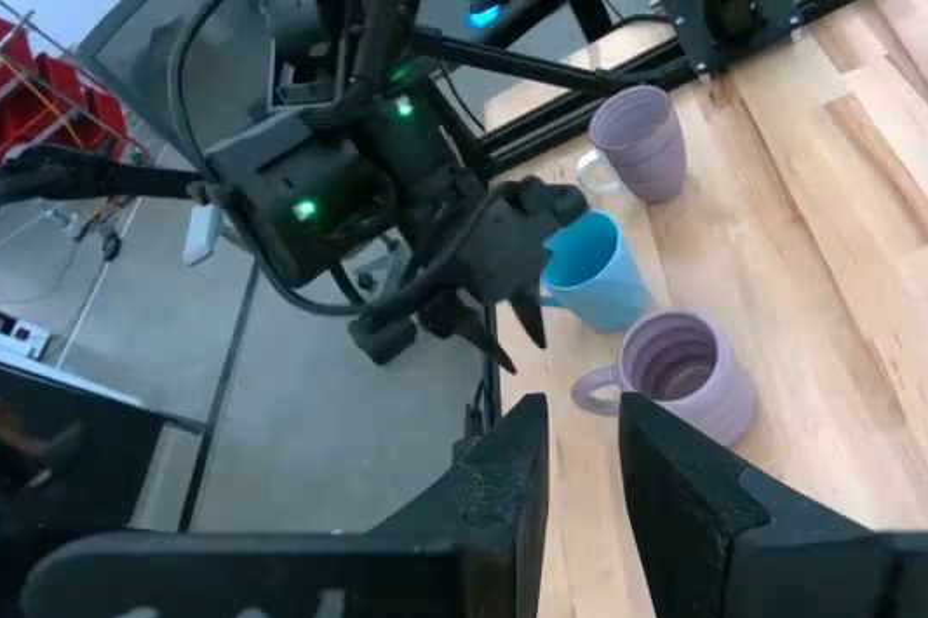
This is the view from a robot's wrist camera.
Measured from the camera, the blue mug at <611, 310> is 21.0 inches away.
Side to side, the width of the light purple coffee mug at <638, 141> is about 3.9 inches.
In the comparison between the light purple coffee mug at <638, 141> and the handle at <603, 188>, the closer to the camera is the light purple coffee mug.
